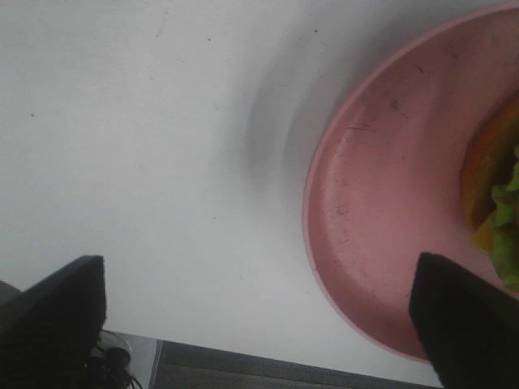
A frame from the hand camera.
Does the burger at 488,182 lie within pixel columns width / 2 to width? yes
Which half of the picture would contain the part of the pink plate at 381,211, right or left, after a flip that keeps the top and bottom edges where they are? left
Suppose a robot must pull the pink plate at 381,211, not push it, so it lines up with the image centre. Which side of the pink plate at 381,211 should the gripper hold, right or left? left
